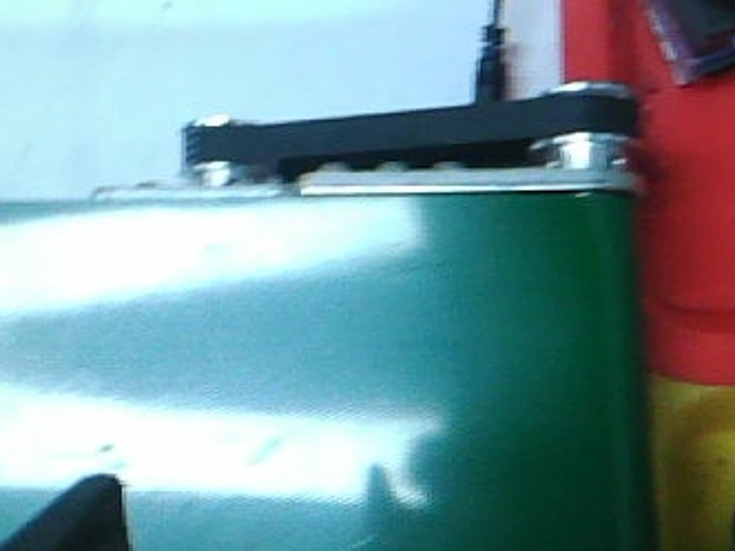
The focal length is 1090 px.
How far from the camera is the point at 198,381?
0.250 metres

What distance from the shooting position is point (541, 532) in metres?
0.237

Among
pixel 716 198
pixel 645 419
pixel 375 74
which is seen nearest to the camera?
pixel 645 419

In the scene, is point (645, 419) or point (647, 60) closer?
point (645, 419)

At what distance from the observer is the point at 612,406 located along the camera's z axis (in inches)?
9.43

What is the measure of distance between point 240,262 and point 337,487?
5.6cm

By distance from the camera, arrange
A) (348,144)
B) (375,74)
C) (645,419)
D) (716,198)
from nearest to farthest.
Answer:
(645,419) < (348,144) < (716,198) < (375,74)

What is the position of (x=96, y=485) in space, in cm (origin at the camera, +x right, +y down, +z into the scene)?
(-2.6, 2.0, 10.8)

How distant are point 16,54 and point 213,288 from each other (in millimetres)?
142

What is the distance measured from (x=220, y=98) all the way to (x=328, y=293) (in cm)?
11.1

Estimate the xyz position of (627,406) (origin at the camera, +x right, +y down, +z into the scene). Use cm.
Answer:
(5.8, 2.9, 24.0)

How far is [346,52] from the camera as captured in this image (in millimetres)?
336

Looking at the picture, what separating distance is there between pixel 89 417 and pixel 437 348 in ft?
0.262

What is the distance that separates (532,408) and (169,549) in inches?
3.38

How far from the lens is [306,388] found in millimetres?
247

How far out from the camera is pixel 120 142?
33.7 centimetres

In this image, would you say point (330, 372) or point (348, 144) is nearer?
point (330, 372)

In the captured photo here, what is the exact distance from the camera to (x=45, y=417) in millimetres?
252

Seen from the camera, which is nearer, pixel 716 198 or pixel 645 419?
pixel 645 419

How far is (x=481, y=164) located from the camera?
0.268m

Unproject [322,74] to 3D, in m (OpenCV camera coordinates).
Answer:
(-0.014, -0.062, 0.335)

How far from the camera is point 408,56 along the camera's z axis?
0.333 m

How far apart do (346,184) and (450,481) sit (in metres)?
0.072
